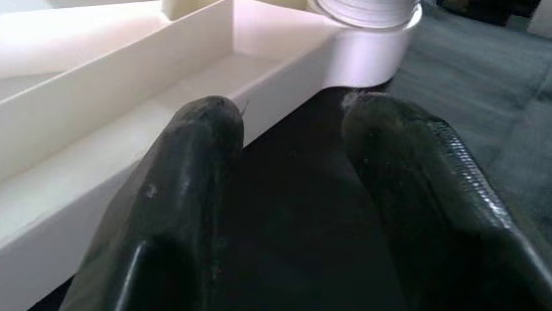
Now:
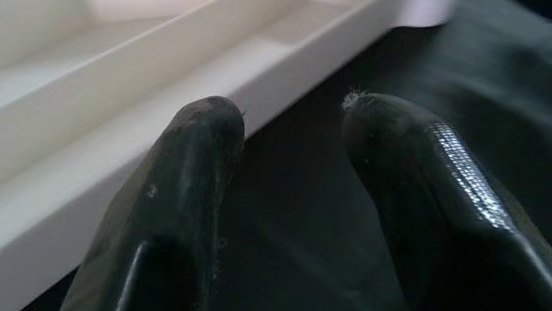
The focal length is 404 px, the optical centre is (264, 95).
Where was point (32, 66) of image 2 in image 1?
out of view
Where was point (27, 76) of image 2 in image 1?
out of view
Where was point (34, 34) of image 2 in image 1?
out of view
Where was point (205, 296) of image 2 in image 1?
on the gripper
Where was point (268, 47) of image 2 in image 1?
[162, 119]
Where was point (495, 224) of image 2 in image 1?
on the gripper
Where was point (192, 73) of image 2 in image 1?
[56, 157]
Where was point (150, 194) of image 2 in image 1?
on the gripper
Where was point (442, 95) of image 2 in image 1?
hidden
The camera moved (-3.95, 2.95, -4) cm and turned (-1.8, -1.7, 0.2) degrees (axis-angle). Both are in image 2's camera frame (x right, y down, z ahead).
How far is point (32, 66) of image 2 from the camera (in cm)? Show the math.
In image 1: out of view, so can't triangulate
Estimated depth ≈ 19.3 cm
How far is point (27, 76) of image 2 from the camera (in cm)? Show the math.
In image 1: out of view, so can't triangulate
Estimated depth ≈ 18.9 cm
